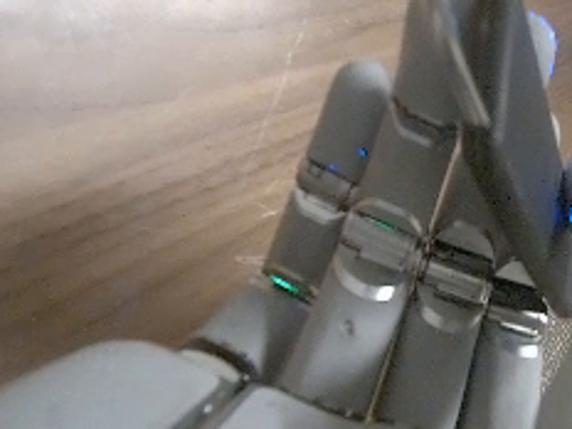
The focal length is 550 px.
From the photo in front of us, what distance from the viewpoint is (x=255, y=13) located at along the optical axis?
212 mm

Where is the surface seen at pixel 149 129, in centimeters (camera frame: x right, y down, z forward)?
(-3.5, -2.1, 18.8)

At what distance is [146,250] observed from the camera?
0.610 feet

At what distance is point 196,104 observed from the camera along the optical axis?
19.7cm

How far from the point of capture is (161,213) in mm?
189

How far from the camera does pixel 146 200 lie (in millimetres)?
187

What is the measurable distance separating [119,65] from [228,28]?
0.038m

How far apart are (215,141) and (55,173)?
46 mm

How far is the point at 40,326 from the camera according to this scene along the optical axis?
0.169 m

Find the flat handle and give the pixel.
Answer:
(514, 99)

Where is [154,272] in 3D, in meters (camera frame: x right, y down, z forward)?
(-0.035, 0.017, 0.187)

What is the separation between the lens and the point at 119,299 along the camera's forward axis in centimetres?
18.0

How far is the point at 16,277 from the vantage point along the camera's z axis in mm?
167
